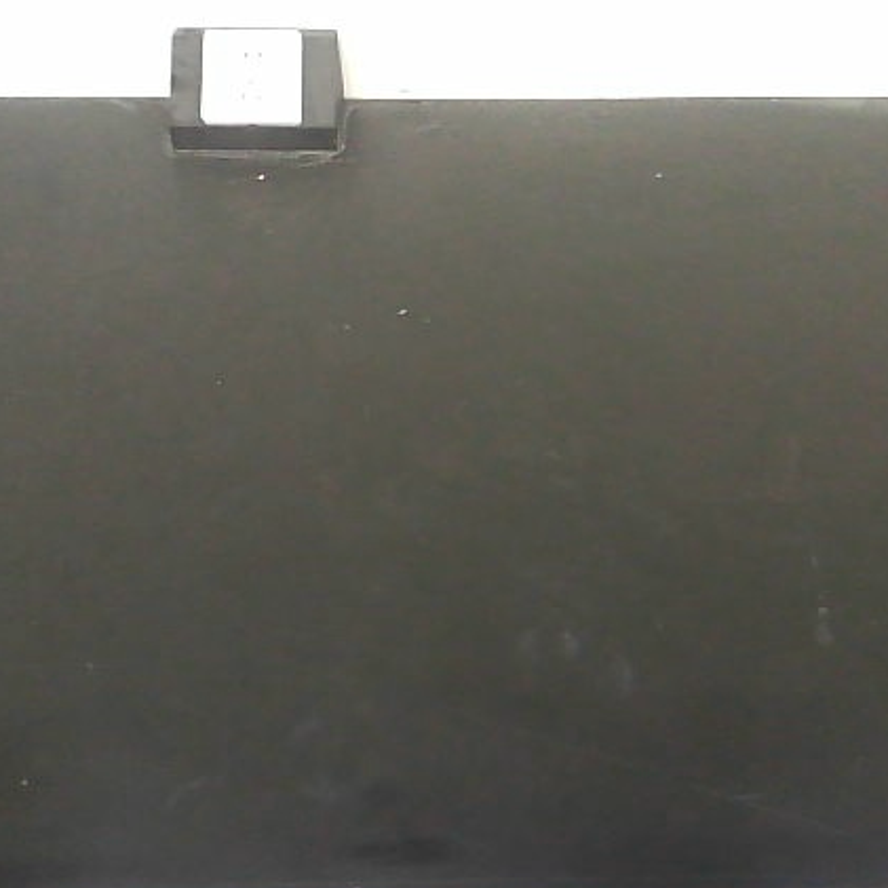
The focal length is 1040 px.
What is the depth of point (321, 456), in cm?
69.9
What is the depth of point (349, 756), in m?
0.556
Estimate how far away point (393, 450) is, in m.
0.705
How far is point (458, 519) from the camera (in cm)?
66.6
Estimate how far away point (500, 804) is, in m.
0.541
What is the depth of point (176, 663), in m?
0.593
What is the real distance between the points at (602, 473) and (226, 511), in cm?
24.5
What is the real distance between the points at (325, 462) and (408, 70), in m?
0.468
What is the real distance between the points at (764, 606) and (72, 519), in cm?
43.3
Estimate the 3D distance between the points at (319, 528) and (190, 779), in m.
0.180
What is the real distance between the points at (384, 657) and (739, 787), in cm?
20.6
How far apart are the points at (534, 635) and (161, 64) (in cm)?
68.1
